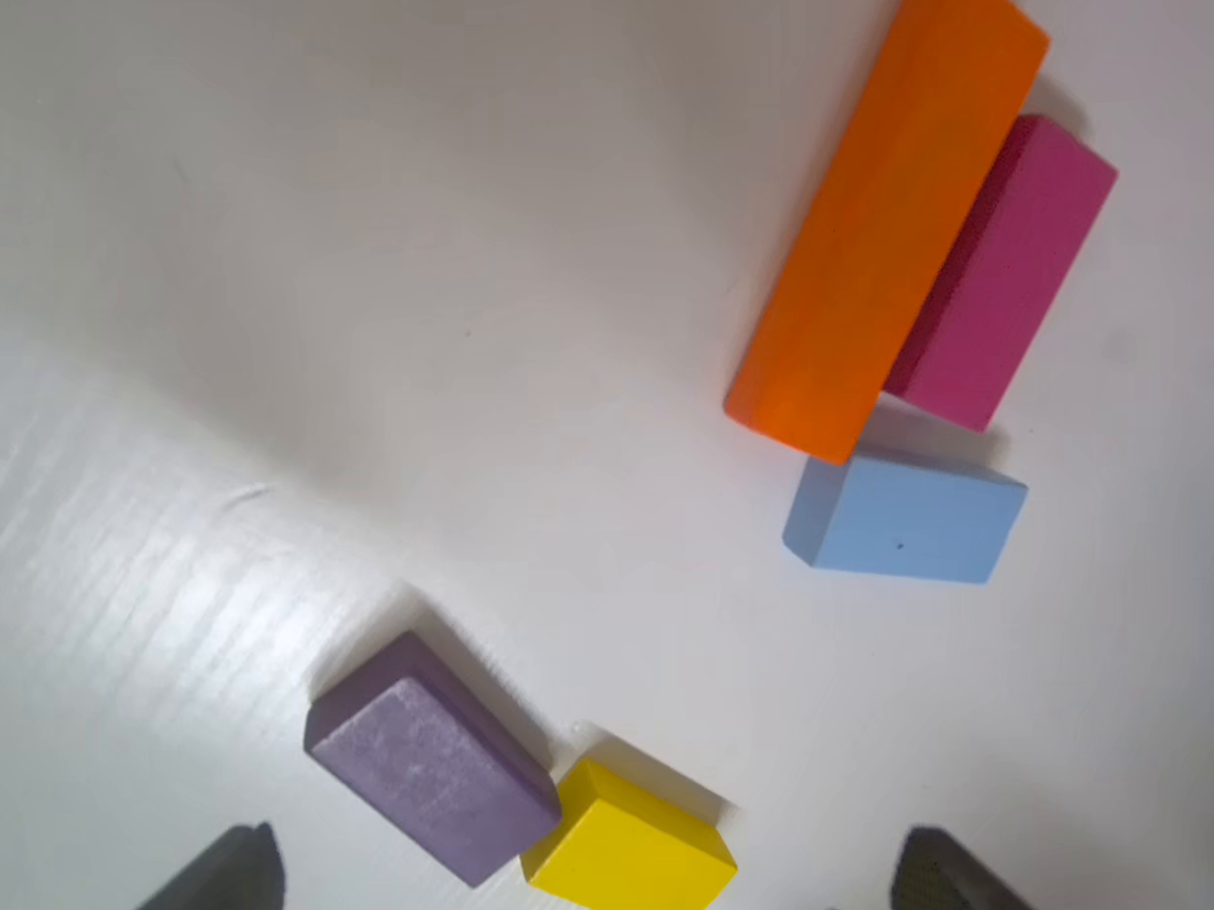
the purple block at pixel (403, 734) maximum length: 6.0cm
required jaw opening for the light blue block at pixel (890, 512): 2.9cm
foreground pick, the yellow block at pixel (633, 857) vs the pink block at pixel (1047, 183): the pink block
